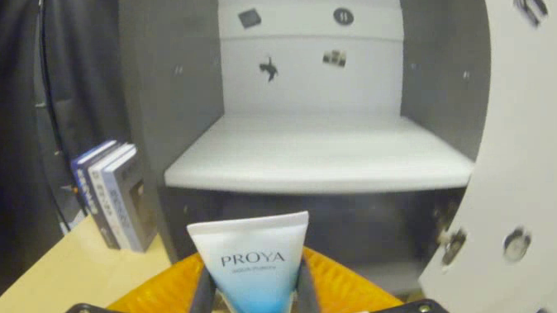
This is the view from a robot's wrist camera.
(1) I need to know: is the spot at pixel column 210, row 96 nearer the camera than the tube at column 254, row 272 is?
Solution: nope
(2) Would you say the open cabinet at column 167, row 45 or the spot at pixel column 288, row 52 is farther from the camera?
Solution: the spot at pixel column 288, row 52
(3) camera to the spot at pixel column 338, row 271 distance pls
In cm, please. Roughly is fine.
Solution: 12 cm
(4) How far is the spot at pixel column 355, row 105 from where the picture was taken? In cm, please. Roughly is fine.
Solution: 49 cm
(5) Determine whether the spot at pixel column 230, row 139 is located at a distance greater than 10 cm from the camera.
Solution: yep
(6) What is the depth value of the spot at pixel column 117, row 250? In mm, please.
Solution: 528 mm
